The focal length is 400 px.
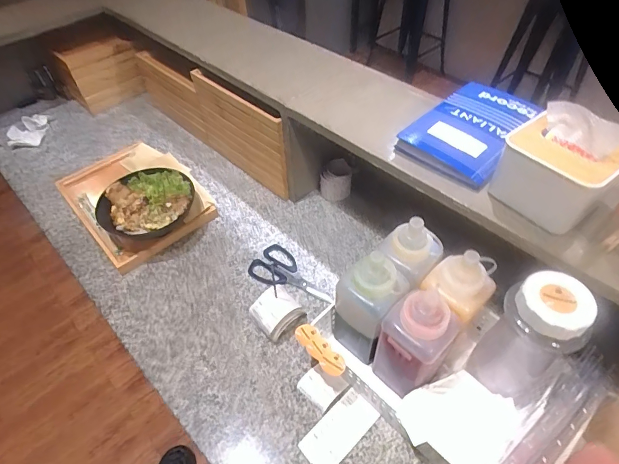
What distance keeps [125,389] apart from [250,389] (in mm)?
1031

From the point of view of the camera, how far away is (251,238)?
2.598 feet

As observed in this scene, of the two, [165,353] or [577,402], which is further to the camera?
[165,353]

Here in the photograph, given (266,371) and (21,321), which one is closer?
(266,371)

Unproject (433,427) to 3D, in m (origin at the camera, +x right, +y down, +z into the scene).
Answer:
(0.149, 0.236, 0.485)

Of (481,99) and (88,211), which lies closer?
(481,99)

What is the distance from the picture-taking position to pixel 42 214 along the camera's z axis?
0.856 m

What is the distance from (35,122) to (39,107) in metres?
0.132

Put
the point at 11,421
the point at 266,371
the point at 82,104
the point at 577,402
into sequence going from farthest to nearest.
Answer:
the point at 11,421 → the point at 82,104 → the point at 266,371 → the point at 577,402

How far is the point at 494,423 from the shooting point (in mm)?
490

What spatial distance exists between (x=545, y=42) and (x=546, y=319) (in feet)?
7.417

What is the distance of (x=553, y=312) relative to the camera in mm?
409

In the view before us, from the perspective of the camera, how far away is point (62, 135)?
100.6cm

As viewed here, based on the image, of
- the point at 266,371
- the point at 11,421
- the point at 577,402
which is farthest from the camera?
the point at 11,421

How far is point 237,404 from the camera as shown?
1.950 ft

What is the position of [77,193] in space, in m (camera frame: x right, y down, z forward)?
(-0.501, -0.084, 0.866)

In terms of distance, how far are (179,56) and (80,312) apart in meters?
1.116

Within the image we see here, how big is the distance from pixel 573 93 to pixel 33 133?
7.591ft

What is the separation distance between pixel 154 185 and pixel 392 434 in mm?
603

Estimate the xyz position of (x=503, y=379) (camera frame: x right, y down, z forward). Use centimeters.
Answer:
(24.5, 18.6, 50.7)

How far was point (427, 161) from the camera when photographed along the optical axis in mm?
577

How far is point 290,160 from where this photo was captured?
0.801 meters

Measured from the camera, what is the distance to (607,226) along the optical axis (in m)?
0.466
